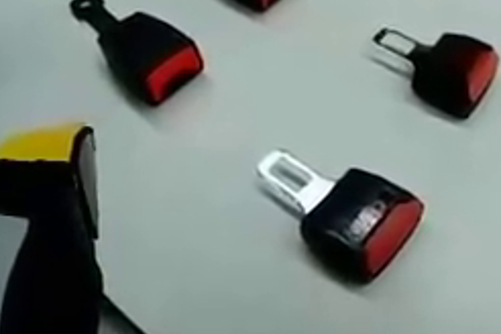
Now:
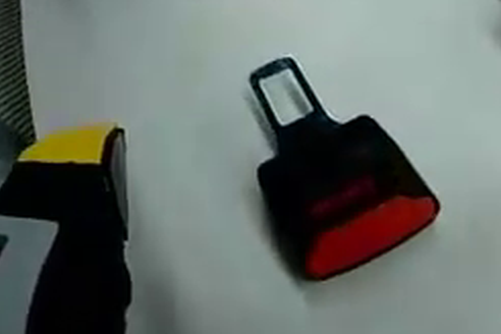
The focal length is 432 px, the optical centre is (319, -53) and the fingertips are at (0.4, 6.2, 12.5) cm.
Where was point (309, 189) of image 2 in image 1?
[341, 217]
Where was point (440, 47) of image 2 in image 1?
[372, 115]
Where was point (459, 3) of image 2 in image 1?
[371, 83]
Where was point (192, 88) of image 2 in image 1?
[211, 200]
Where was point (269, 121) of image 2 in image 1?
[285, 195]
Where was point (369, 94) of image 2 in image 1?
[343, 156]
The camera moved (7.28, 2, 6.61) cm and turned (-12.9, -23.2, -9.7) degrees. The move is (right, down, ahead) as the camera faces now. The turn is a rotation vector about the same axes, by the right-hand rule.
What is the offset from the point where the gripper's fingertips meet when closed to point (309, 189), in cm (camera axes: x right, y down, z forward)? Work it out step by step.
Same point in image 1: (341, 217)
Lens distortion: large, but it mostly cancels out here
Without the rotation = (341, 217) rotated by (12.9, 23.2, 9.7) degrees = (478, 126)
Shift in x = 478 - 309 = 169 px
Pixels from centre = 478 - 319 = 159 px
Depth = (focal length · move right - pixels from centre · move ahead) / shift = (432 · 7.28 - 159 · 6.61) / 169 = (3144.96 - 1050.99) / 169 = 2093.97 / 169 = 12.4 cm
Right of the camera ≈ -0.3 cm
Down from the camera ≈ 7.8 cm
Offset = (right, down, depth) - fingertips = (-0.3, 7.8, 12.4) - (0.4, 6.2, 12.5) = (-0.7, 1.6, -0.1) cm
Between the fingers? maybe
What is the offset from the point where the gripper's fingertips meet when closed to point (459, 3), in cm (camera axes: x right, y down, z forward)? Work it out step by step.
Same point in image 1: (371, 83)
Lens distortion: small
Without the rotation = (371, 83) rotated by (12.9, 23.2, 9.7) degrees = (542, 14)
Shift in x = 542 - 459 = 83 px
Pixels from centre = 542 - 319 = 223 px
Depth = (focal length · move right - pixels from centre · move ahead) / shift = (432 · 7.28 - 223 · 6.61) / 83 = (3144.96 - 1474.03) / 83 = 1670.93 / 83 = 20.1 cm
Right of the camera ≈ 6.8 cm
Down from the camera ≈ 2.7 cm
Offset = (right, down, depth) - fingertips = (6.8, 2.7, 20.1) - (0.4, 6.2, 12.5) = (6.4, -3.5, 7.6) cm
Between the fingers? no
